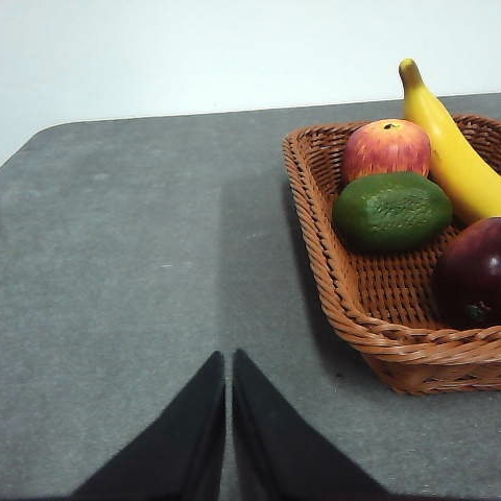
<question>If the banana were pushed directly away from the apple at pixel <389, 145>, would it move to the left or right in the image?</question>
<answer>right</answer>
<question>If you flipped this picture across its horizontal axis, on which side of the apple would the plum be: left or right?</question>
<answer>right</answer>
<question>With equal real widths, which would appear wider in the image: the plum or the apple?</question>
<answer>the plum</answer>
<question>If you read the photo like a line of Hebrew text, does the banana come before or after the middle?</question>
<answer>before</answer>
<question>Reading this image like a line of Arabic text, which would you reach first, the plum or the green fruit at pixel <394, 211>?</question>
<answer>the plum</answer>
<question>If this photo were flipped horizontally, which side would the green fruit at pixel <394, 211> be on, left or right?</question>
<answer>left</answer>
